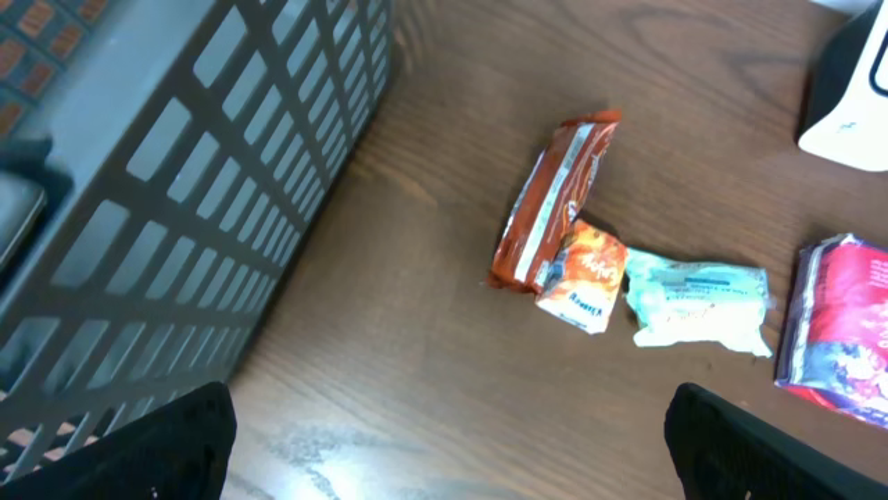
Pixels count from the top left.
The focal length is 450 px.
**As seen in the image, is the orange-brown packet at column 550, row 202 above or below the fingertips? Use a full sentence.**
The orange-brown packet at column 550, row 202 appears above the fingertips in the image.

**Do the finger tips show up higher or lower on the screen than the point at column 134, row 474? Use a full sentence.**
In the image, the finger tips appear higher than the point at column 134, row 474.

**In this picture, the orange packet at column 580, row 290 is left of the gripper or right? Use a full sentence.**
Measured against the claw, the orange packet at column 580, row 290 lies right.

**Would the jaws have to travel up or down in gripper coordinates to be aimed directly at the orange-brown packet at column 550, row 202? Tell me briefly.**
Move the gripper down.

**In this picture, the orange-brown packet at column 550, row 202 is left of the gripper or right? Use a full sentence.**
Measured against the claw, the orange-brown packet at column 550, row 202 lies right.

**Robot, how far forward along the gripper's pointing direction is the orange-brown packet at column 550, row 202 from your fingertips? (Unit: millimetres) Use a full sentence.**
The remaining forward travel before the fingers are even with the orange-brown packet at column 550, row 202 is 261 millimetres.

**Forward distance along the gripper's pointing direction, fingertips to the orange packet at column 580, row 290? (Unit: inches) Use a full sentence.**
Along where the gripper points, the separation between its tips and the orange packet at column 580, row 290 is 8.6 inches.

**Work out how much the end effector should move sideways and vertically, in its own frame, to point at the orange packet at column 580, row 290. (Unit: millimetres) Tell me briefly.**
Move 99 millimetres to the right and 102 millimetres down.

